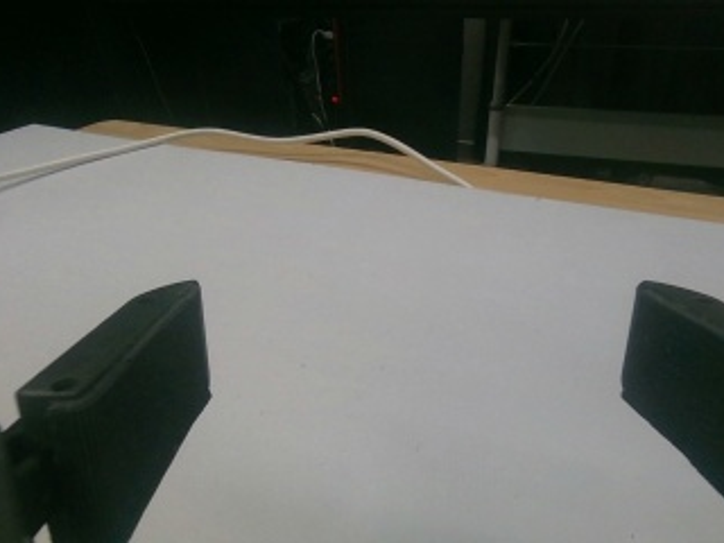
How far does the surface at (236, 311) lie from the point of view of this shot? Give it in mm.
Answer:
275 millimetres
Give the depth of the surface at (272, 304) relative to the camera. Give it in mm.
Answer:
280 millimetres
Depth to the surface at (109, 421), please. Give it in mm.
Answer:
60 millimetres
What's the depth to the surface at (516, 347)? Give it in mm.
Answer:
244 millimetres
Given the surface at (437, 514) and the surface at (64, 116), return the one farther from the camera.
Answer:
The surface at (64, 116)
Along the viewing direction, how far away is the surface at (532, 342)? Give it in mm.
Answer:
247 millimetres
Any idea how far the surface at (64, 116) is from the surface at (516, 347)? Give it in mm.
Answer:
1528 millimetres
